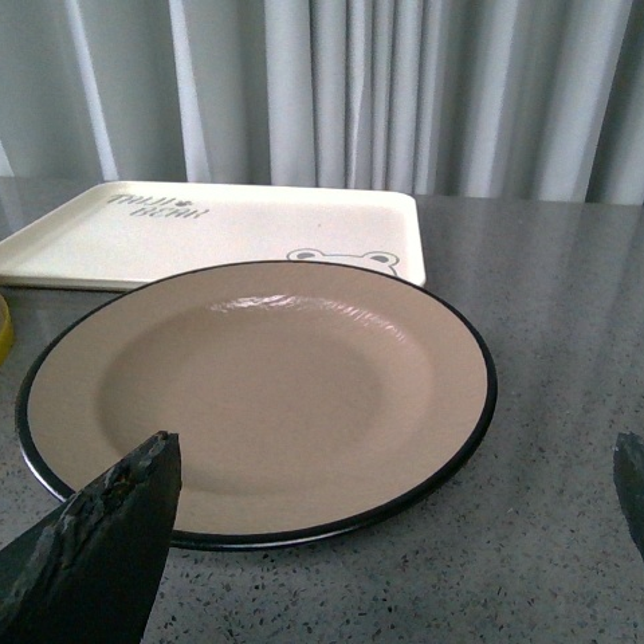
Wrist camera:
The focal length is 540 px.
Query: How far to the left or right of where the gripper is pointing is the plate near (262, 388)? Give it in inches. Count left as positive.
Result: 2.1
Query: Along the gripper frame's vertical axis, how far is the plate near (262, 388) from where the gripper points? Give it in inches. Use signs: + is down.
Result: 4.4
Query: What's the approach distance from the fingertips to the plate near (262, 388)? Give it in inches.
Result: 6.6
